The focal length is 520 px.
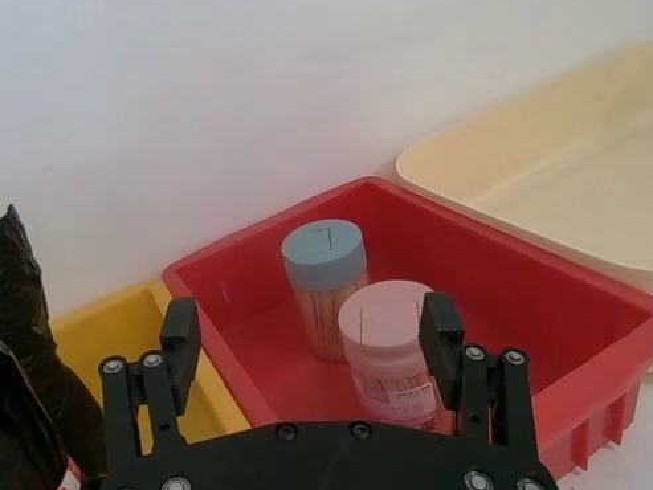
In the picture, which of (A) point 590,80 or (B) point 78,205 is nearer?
(B) point 78,205

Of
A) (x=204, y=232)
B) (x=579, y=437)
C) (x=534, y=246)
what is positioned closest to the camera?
(x=579, y=437)

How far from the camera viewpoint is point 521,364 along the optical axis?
0.487 feet

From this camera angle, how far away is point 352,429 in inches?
4.53

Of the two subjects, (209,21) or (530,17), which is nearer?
(209,21)

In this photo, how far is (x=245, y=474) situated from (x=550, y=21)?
1.728 feet

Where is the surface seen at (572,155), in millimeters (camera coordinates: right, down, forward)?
(246, -89, 537)

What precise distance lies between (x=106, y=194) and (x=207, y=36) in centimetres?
11.9

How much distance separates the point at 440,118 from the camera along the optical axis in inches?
18.31

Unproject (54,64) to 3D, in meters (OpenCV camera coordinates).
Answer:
(-0.153, -0.102, 0.286)

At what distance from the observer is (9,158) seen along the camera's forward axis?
28.8 cm

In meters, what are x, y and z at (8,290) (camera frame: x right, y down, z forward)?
(-0.147, 0.021, 0.231)

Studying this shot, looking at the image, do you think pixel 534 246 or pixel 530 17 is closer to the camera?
pixel 534 246

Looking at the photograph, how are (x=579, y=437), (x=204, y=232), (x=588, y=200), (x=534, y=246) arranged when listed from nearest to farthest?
(x=579, y=437), (x=534, y=246), (x=204, y=232), (x=588, y=200)

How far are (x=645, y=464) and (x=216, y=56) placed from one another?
1.103 ft

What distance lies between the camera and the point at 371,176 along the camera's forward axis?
0.430 meters

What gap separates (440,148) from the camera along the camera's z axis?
45.4 cm

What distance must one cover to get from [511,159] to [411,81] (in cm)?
13.6

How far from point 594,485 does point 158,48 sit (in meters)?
0.340

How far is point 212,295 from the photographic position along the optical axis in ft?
1.234

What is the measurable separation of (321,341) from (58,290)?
173 mm

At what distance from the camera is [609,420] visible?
254mm

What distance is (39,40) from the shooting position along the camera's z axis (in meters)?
0.278
